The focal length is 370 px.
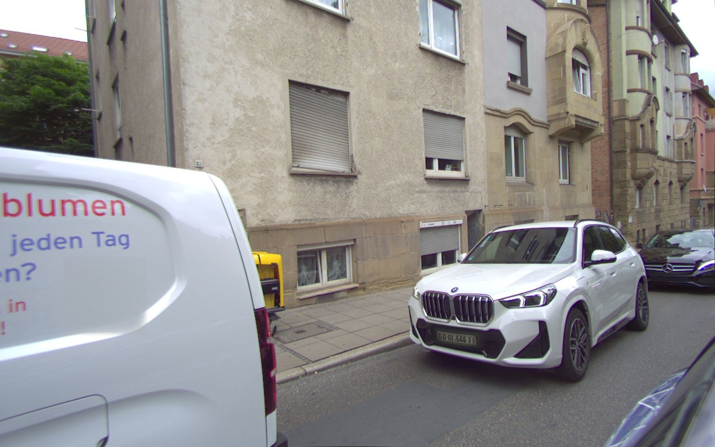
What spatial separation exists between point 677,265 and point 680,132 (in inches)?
1061

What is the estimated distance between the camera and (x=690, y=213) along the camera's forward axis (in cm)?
2986

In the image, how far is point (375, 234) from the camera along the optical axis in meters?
8.09

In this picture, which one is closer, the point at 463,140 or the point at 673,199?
the point at 463,140

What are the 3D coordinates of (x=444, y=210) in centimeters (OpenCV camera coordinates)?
(240, -22, 972)

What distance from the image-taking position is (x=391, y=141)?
8550 millimetres

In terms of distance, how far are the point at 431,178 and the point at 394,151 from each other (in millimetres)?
1411

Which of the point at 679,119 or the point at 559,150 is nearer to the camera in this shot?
the point at 559,150

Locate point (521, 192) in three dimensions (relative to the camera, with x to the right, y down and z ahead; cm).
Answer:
(571, -88, 1247)

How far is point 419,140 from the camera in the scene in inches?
362

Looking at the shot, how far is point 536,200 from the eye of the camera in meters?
13.1

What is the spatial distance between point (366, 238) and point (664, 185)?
26.4m

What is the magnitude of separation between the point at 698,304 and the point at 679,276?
5.08ft

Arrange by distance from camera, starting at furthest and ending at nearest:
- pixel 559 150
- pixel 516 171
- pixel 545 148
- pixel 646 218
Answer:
pixel 646 218 > pixel 559 150 > pixel 545 148 > pixel 516 171

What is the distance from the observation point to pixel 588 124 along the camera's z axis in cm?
1483

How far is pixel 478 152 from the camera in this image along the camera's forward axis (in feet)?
35.6

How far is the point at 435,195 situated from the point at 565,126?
7.49m

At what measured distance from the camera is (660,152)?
79.9 ft

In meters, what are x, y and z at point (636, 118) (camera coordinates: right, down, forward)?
(15.36, -5.26, 20.02)

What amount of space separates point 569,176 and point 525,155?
3.93 metres

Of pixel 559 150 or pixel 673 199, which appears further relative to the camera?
pixel 673 199

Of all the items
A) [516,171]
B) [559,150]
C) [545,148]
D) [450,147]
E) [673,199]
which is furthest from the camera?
[673,199]

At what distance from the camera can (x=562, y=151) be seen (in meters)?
15.3
